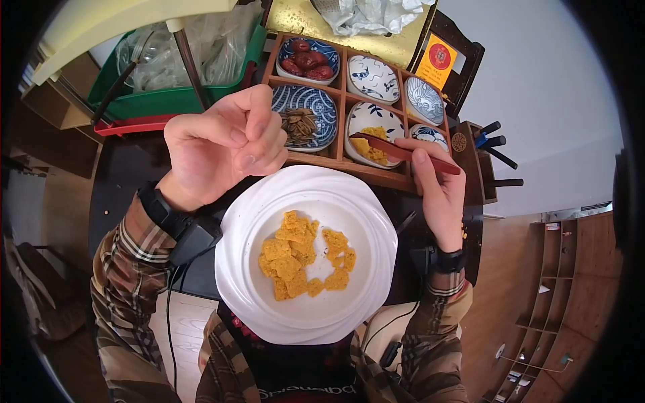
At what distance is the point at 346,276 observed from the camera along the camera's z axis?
0.26 m

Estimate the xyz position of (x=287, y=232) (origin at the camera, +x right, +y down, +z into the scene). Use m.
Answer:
(-0.030, 0.035, 0.232)

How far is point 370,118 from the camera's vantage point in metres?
0.28

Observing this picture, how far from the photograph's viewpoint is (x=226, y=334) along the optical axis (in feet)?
1.11

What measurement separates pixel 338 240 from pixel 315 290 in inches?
2.85

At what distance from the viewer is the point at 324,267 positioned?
260 mm

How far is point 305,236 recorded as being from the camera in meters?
0.24

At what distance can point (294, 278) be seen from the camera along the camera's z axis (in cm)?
23.6

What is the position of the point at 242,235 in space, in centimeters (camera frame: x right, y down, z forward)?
(-7.6, 3.6, 20.7)

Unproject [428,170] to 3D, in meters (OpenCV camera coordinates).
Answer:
(0.126, -0.034, 0.201)

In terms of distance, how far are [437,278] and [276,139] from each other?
0.28 meters

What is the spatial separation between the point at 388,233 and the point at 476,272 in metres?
0.35

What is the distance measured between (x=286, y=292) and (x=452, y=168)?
242 millimetres

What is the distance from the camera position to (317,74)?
242 millimetres

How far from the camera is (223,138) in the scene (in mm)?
136

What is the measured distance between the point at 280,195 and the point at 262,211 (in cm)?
2.6

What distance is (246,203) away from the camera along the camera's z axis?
21.1 centimetres
